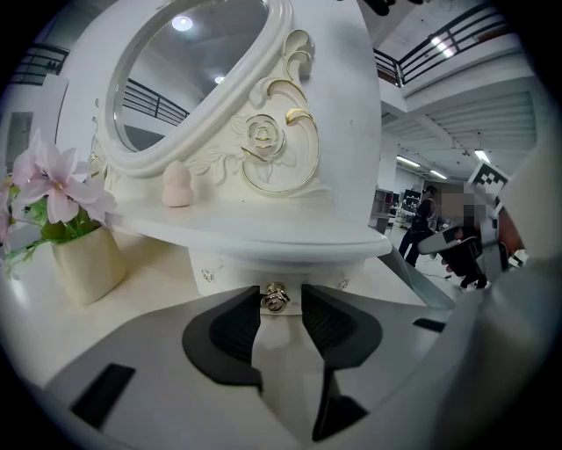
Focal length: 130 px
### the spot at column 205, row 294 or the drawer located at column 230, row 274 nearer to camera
the drawer located at column 230, row 274

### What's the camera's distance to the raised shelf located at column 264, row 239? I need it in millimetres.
83 mm

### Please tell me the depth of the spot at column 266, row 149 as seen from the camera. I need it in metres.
0.162 m

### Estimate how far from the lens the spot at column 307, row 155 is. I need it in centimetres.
17.9 cm

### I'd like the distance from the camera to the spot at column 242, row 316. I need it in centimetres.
7.1 cm

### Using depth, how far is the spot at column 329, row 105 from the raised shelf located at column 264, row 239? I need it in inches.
10.7 in

